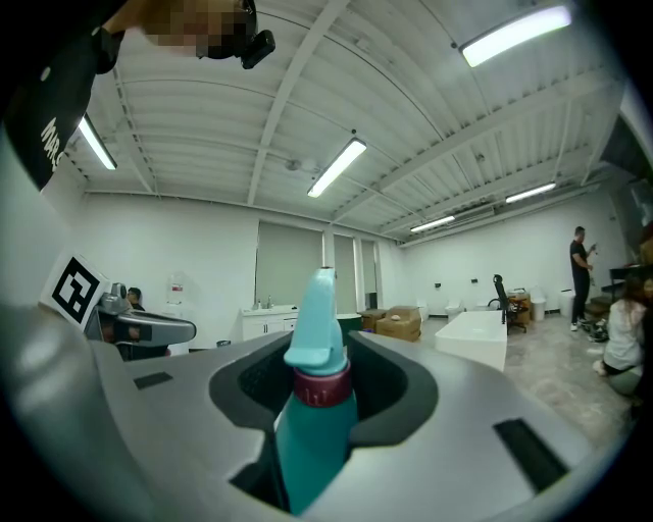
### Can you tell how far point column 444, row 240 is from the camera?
372cm

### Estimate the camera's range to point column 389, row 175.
220cm

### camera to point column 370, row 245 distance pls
455cm

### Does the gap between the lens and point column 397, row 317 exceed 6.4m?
no

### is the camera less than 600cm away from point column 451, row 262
yes

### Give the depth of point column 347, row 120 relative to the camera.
134cm

